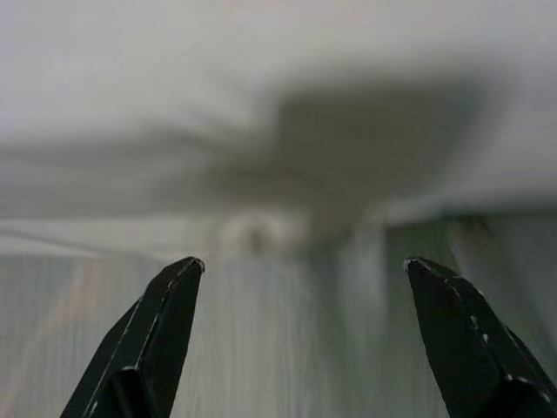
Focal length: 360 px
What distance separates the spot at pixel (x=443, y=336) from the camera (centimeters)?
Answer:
8.9 centimeters
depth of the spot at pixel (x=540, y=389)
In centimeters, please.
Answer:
6.5 centimeters
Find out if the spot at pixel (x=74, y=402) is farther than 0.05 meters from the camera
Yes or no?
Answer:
yes
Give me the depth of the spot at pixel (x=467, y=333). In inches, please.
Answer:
3.1 inches
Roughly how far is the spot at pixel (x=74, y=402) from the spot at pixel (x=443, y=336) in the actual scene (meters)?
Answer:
0.082 meters
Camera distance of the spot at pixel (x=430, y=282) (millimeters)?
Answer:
99 millimeters
